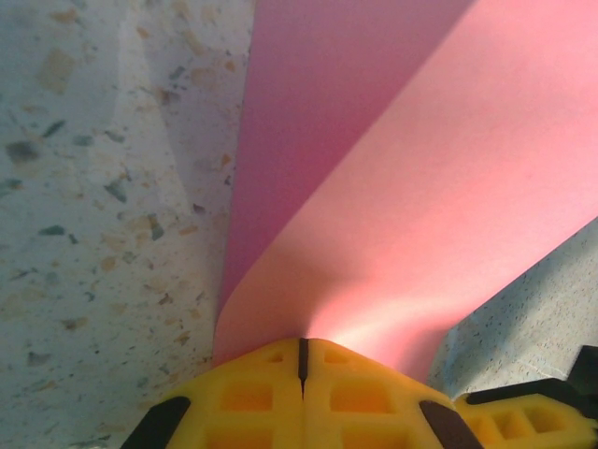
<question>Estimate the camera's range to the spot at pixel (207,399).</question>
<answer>Approximately 6.2 centimeters.</answer>
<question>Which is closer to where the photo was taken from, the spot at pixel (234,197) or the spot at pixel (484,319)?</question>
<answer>The spot at pixel (234,197).</answer>
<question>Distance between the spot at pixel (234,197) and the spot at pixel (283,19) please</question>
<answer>Approximately 3.2 centimeters.</answer>
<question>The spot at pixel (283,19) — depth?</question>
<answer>Approximately 6.1 centimeters.</answer>
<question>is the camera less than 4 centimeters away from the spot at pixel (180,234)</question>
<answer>Nope.</answer>
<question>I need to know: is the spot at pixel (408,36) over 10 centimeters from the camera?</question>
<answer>Nope.</answer>
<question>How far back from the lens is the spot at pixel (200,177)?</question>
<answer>Approximately 6.3 centimeters.</answer>
